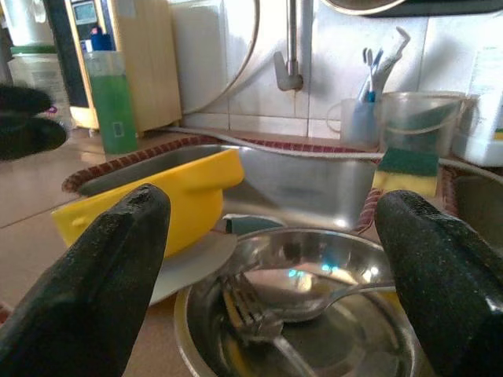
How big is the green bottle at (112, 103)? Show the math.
Real size ~ 16.7 cm
Opposite edges: (102, 51), (123, 153)
Size in the image = sqrt((123 - 102)**2 + (153 - 51)**2) = 104 px
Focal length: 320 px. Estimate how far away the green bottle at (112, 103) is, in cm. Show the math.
Depth = focal length * real size / size in the image = 320 * 16.7 / 104 = 51.4 cm
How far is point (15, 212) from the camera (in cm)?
35.0
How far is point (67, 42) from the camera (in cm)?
63.5
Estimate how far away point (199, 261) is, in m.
0.189
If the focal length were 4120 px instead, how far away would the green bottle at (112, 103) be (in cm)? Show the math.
Depth = focal length * real size / size in the image = 4120 * 16.7 / 104 = 661.6 cm
